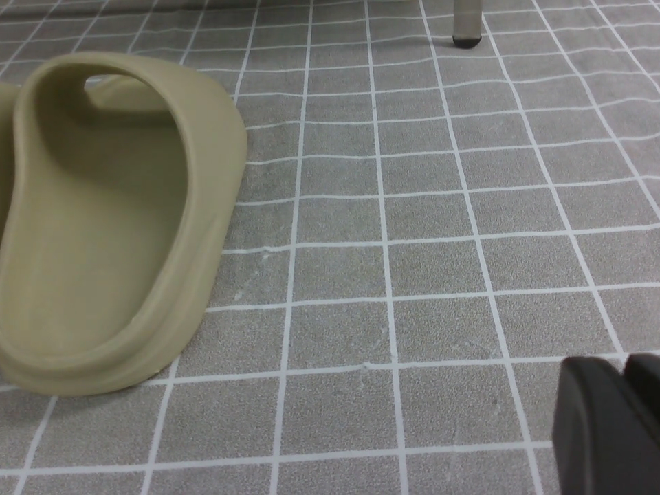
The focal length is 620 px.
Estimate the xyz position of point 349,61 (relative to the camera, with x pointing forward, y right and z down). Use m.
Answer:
(0.475, 0.015, -0.141)

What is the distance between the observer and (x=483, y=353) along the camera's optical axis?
26.8cm

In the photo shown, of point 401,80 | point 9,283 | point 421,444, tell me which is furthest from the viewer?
point 401,80

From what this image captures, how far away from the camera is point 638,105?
400mm

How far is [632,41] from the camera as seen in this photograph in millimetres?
464

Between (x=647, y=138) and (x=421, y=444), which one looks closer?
(x=421, y=444)

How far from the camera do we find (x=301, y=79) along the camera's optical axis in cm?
46.0

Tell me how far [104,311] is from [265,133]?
0.167 meters

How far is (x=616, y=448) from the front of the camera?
83 millimetres

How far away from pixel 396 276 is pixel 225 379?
96 mm

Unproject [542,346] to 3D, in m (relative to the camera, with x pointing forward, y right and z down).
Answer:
(0.268, 0.093, 0.043)

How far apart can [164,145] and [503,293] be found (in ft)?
0.735

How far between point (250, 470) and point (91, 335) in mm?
99

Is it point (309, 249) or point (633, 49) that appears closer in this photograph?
point (309, 249)

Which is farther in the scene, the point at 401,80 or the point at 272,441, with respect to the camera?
the point at 401,80

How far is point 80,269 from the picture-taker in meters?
0.312

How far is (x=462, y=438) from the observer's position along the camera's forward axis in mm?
240

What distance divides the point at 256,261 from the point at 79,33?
0.340m

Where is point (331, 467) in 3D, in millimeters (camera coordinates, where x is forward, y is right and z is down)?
(238, 1, 84)

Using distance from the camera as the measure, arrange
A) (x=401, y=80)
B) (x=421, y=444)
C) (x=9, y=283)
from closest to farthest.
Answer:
(x=421, y=444) < (x=9, y=283) < (x=401, y=80)

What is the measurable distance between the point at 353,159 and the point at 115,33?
11.07 inches

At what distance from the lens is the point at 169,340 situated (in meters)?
0.275

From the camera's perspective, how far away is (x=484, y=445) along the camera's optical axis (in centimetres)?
23.7
